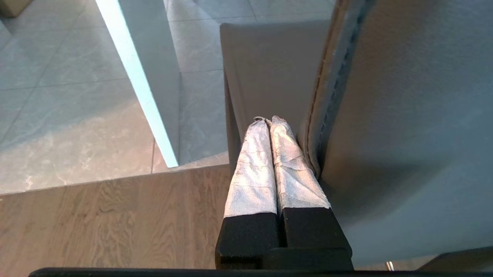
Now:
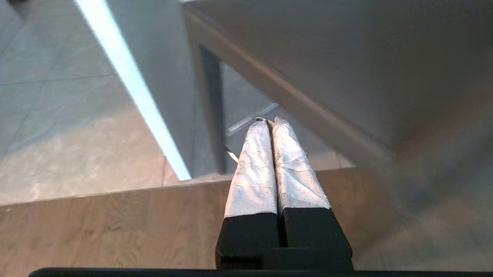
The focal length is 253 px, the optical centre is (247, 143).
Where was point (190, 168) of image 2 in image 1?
[177, 157]
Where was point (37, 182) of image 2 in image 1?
[29, 175]
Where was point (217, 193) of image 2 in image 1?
[202, 176]
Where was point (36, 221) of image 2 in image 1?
[29, 208]
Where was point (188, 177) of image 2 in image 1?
[175, 165]
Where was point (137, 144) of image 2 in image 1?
[127, 138]
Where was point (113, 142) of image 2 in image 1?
[104, 138]
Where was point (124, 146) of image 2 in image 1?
[114, 140]
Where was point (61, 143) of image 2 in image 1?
[53, 140]
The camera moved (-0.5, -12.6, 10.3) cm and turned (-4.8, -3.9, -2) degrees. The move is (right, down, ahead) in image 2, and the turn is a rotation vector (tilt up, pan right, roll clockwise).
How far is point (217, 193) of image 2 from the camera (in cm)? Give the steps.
Match in image 1: (202, 176)
Lens distortion: small
Without the rotation = (202, 176) rotated by (4.8, 3.9, 2) degrees = (219, 153)
Shift in y = 153 - 193 = -40 px
Pixels from centre = 153 - 143 = 10 px
Depth = (focal length * move down - pixels from centre * move ahead) / shift = (253 * (-12.6) - 10 * 10.3) / (-40) = (-3187.8 - 103) / (-40) = -3290.8 / (-40) = 82.3 cm
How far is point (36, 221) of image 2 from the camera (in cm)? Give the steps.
Match in image 1: (29, 208)
Lens distortion: small
Without the rotation = (29, 208) rotated by (4.8, 3.9, 2) degrees = (59, 176)
Shift in y = 176 - 221 = -45 px
Pixels from centre = 176 - 143 = 33 px
Depth = (focal length * move down - pixels from centre * move ahead) / shift = (253 * (-12.6) - 33 * 10.3) / (-45) = (-3187.8 - 339.9) / (-45) = -3527.7 / (-45) = 78.4 cm
